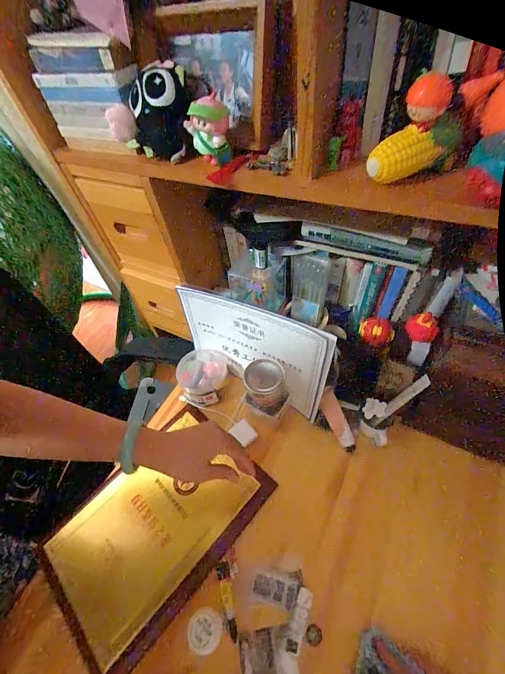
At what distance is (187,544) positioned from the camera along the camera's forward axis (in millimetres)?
472

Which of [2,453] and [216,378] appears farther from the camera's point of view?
[216,378]

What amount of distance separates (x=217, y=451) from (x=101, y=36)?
0.57 metres

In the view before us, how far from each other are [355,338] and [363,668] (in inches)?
18.25

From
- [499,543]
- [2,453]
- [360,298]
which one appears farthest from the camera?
[360,298]

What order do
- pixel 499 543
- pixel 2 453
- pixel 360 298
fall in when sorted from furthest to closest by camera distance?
pixel 360 298 > pixel 499 543 > pixel 2 453

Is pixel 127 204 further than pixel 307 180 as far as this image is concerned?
Yes

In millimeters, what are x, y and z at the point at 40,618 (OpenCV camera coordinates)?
(-304, 403, 440)

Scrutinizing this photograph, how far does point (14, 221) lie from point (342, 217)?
929 mm

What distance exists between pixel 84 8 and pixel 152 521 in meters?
0.73

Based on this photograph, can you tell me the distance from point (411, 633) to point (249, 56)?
2.428 feet

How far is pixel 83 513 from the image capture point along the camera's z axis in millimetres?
507

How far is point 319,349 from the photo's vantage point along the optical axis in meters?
0.47

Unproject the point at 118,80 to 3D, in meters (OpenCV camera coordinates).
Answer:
(-0.169, -0.323, 0.387)

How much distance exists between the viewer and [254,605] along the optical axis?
16.53 inches

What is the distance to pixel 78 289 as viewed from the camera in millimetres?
1229

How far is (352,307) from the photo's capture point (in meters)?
0.63

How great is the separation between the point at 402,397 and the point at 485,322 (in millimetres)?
166

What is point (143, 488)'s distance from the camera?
20.58 inches

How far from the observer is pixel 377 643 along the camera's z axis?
37.1 centimetres

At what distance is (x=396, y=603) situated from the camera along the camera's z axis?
1.367 feet

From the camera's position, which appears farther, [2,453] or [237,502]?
[237,502]

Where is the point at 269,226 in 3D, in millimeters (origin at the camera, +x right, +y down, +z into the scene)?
(30, -198, 548)
